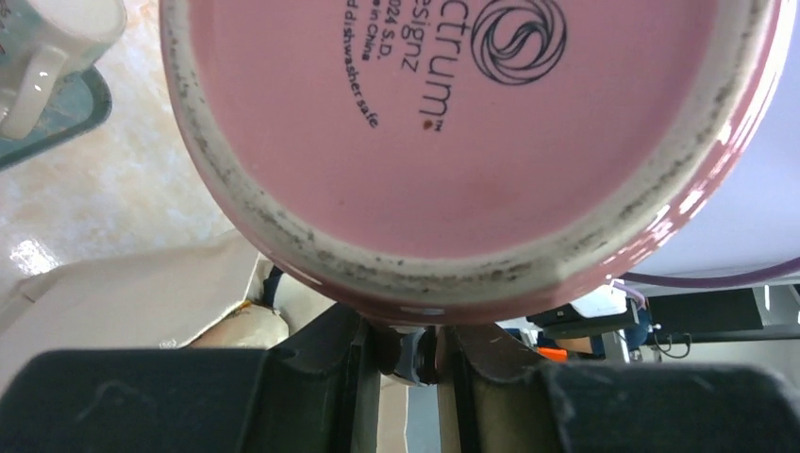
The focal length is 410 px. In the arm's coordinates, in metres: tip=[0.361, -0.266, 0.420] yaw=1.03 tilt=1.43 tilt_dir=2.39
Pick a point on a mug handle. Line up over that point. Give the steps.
Mug handle: at (48, 60)
Where the gripper would land: (14, 359)
Error right in the picture ~ -0.082 m (measured in the arm's xy plane; from this camera angle, the point appears right of the landing spot)
Error up in the picture ~ 0.206 m
Picture right, in the arm's axes = (cos(yaw), sin(yaw)) = (cos(1.03), sin(1.03)) = (0.515, 0.857)
Picture up, in the arm's axes = (-sin(yaw), cos(yaw)) = (-0.857, 0.515)
Move = error right * picture right + error up * picture up = -0.082 * (0.515, 0.857) + 0.206 * (-0.857, 0.515) = (-0.219, 0.036) m
New position = tip + move = (0.361, -0.266) + (-0.219, 0.036) = (0.142, -0.230) m
Distance to move = sqrt((-0.219)**2 + 0.036**2) = 0.222 m
Lined up before moving (within 0.02 m)? 0.222 >= 0.02, so no
